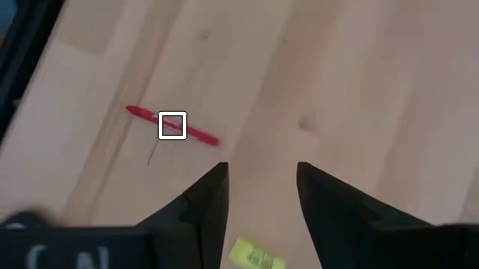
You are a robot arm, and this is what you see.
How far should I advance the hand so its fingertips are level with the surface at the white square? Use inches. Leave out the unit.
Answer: 4.2
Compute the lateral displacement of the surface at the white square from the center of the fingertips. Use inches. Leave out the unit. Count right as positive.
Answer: -2.7
